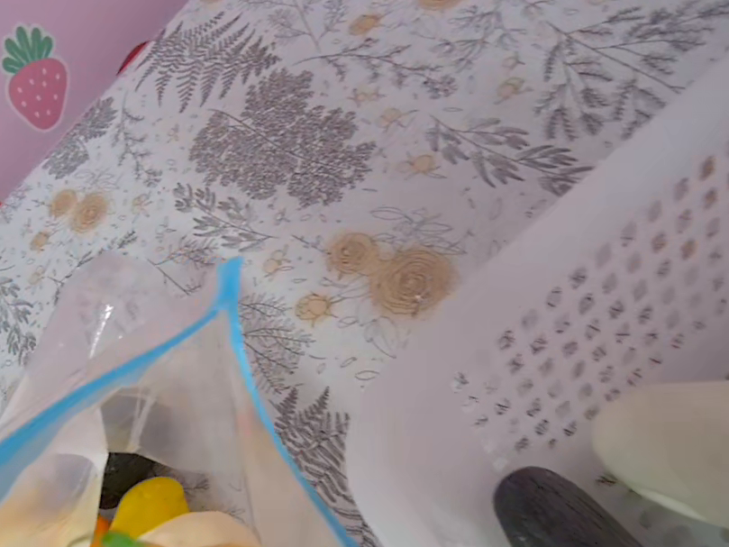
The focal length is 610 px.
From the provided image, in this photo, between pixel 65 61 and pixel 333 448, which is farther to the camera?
pixel 65 61

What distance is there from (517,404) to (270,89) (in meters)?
0.32

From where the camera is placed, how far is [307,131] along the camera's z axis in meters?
0.46

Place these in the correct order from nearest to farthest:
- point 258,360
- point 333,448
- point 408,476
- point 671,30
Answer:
1. point 408,476
2. point 333,448
3. point 258,360
4. point 671,30

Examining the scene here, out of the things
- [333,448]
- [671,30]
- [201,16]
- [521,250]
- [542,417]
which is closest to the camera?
[521,250]

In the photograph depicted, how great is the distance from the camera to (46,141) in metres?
0.60

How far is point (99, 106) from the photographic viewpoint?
21.73 inches

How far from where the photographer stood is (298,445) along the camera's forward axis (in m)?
0.33

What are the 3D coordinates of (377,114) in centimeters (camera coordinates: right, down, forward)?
(0.3, -9.7, 44.4)

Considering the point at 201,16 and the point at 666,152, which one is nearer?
the point at 666,152

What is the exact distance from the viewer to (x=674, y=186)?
0.853 ft

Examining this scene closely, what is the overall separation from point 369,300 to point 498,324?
0.456 ft

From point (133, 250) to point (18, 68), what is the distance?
0.26m

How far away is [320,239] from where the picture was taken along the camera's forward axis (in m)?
0.40

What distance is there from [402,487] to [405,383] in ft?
0.11

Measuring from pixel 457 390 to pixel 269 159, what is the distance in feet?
0.86

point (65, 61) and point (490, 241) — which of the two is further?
point (65, 61)

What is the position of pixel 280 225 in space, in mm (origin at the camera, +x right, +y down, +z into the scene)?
(-57, -30, 417)

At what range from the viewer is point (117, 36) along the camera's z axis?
616mm

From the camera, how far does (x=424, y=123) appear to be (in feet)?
1.40

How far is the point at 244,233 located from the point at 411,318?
0.13 meters

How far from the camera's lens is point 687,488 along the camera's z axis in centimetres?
25.8

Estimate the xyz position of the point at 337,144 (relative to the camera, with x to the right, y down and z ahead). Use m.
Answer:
(-0.022, -0.081, 0.439)
